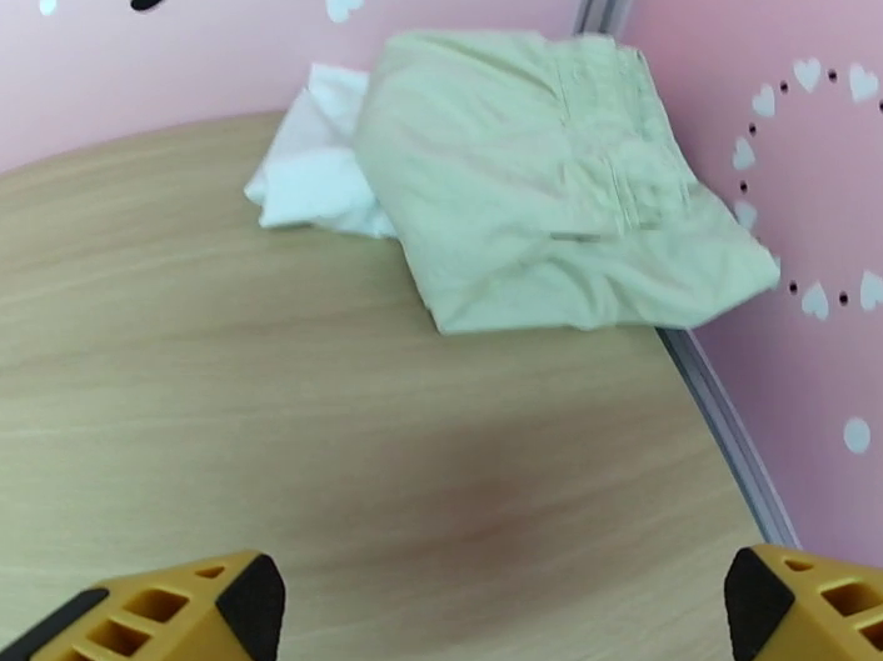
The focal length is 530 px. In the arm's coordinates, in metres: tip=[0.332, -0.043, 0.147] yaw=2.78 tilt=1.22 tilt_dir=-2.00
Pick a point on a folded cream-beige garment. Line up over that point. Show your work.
Folded cream-beige garment: pixel (555, 204)
Going straight down, the gripper lands at: (444, 656)
Gap right in the picture ~ 0.040 m
Gap up in the picture ~ 0.218 m
Picture right, in the arm's axes = (cos(yaw), sin(yaw)) = (cos(2.78), sin(2.78)) = (-0.935, 0.354)
Picture up, in the arm's axes = (-sin(yaw), cos(yaw)) = (-0.354, -0.935)
Move = gap right * picture right + gap up * picture up = 0.040 * (-0.935, 0.354) + 0.218 * (-0.354, -0.935) = (-0.115, -0.190) m
New position = tip + move = (0.332, -0.043) + (-0.115, -0.190) = (0.217, -0.233) m
Length of the move = sqrt((-0.115)**2 + (-0.190)**2) = 0.222 m
Lined up to begin with (within 0.02 m)? 0.222 >= 0.02, so no
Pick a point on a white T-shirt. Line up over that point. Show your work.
White T-shirt: pixel (308, 175)
Going straight down, the gripper lands at: (444, 656)
Gap right in the picture ~ -0.112 m
Gap up in the picture ~ 0.262 m
Picture right, in the arm's axes = (cos(yaw), sin(yaw)) = (cos(2.78), sin(2.78)) = (-0.935, 0.354)
Picture up, in the arm's axes = (-sin(yaw), cos(yaw)) = (-0.354, -0.935)
Move = gap right * picture right + gap up * picture up = -0.112 * (-0.935, 0.354) + 0.262 * (-0.354, -0.935) = (0.012, -0.285) m
New position = tip + move = (0.332, -0.043) + (0.012, -0.285) = (0.344, -0.328) m
Length of the move = sqrt(0.012**2 + (-0.285)**2) = 0.285 m
Lined up to begin with (within 0.02 m)? 0.285 >= 0.02, so no
